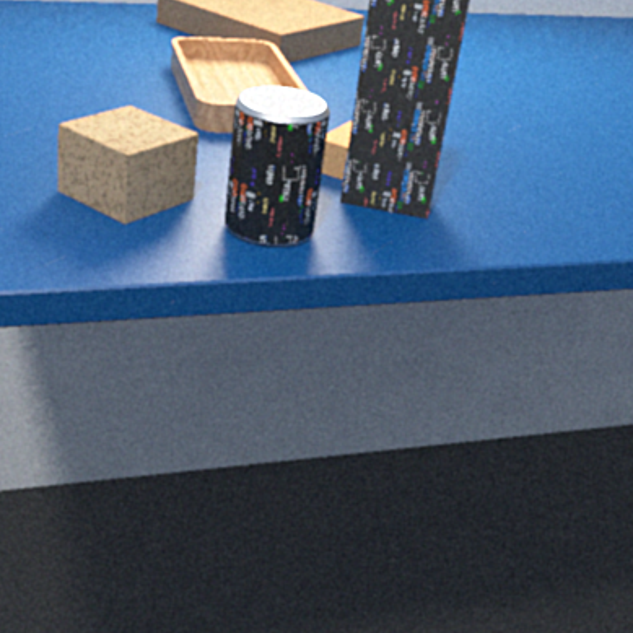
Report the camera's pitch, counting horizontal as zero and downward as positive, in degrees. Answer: 29
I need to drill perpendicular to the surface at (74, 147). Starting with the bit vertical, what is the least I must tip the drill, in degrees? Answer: 90
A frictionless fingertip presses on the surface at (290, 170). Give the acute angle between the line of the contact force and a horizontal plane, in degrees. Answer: 0
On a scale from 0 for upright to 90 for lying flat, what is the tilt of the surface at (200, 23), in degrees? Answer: 0
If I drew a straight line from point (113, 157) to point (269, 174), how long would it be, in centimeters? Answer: 13
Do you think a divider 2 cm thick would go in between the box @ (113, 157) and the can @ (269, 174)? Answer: Yes
